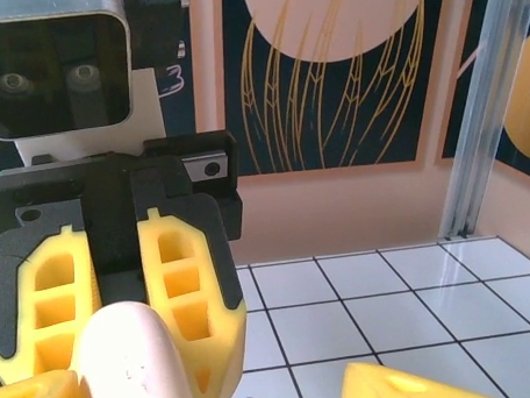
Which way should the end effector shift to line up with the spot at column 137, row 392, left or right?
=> Pretty sure it's left.
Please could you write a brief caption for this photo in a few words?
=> Robot arm with yellow fingers above white tiles
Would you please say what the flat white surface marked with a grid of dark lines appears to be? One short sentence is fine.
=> It appears to be a white tiled surface with dark grout lines.
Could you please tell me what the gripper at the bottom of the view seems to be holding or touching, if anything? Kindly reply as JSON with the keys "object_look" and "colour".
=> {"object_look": "smooth object with a rounded end", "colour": "pale pink"}
